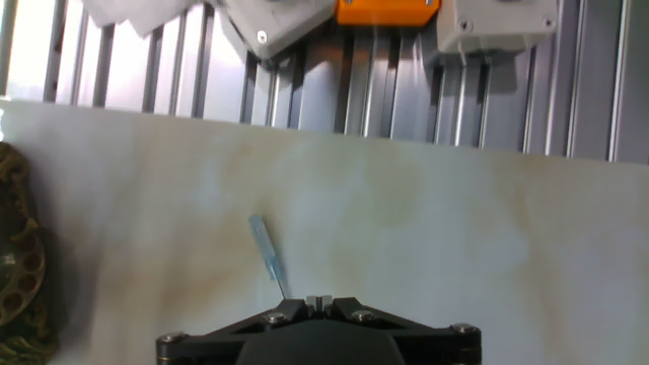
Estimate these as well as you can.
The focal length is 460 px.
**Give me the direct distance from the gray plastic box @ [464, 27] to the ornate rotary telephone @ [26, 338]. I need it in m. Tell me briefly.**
~0.379 metres

